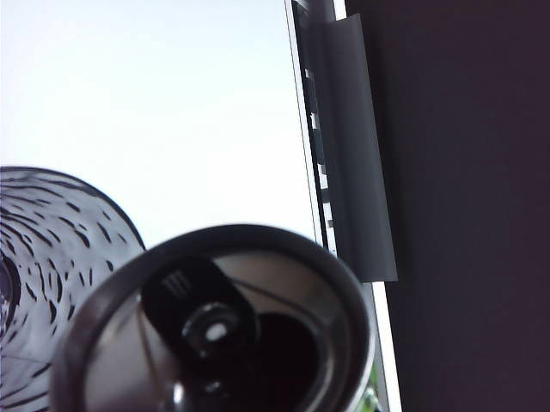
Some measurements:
Along the camera's viewing axis, the spot at (33, 179) is 0.113 m out.
The real-world distance between the spot at (231, 257) and the spot at (274, 79) is approximately 0.376 m.
From the viewpoint of this photo, the spot at (526, 211) is 0.439 m away.
As the crow flies, the spot at (70, 365) to the spot at (33, 179) is 0.070 m.
Checking the spot at (274, 79) against the spot at (231, 257), the farther from the camera turns out to be the spot at (274, 79).
